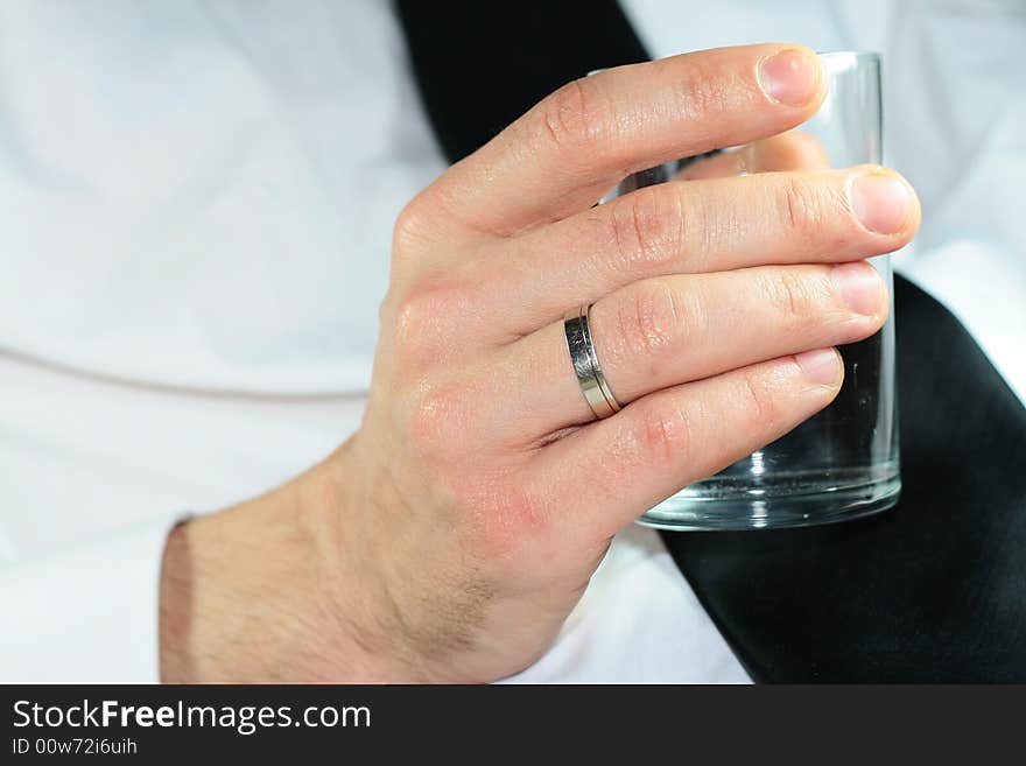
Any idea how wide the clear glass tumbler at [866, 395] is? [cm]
My estimate is 6.6 centimeters.

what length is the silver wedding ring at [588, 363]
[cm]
It's 2.1 centimeters long.

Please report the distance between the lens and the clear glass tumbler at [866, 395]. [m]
Around 0.349 meters.

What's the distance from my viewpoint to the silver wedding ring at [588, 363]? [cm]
Depth: 33.6 centimeters.

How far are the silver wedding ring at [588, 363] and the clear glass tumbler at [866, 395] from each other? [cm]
Approximately 5.6 centimeters.

